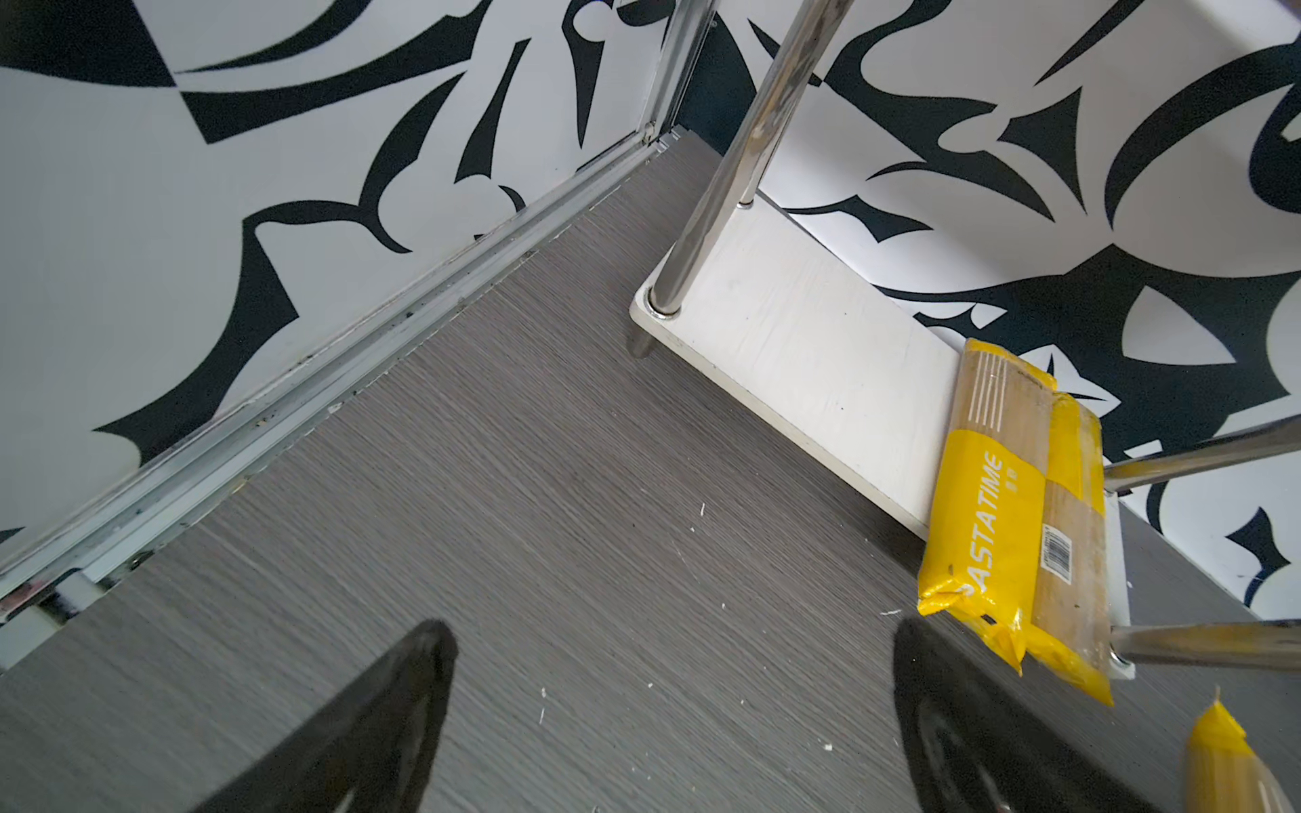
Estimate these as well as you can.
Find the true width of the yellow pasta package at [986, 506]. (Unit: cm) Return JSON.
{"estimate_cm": 8.6}

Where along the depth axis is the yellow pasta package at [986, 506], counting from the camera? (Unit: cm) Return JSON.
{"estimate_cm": 34.7}

